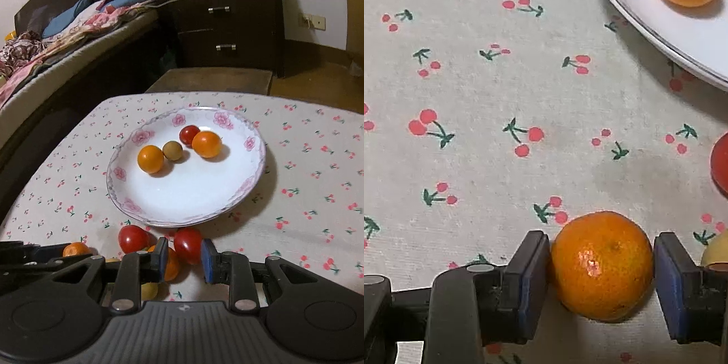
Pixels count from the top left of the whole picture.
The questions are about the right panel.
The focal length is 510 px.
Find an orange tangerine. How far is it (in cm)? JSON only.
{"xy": [603, 265], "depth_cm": 14.1}
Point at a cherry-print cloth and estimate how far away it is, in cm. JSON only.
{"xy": [368, 51], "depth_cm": 20.6}
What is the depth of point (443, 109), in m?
0.199
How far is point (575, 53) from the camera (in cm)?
22.6
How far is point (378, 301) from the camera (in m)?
0.086
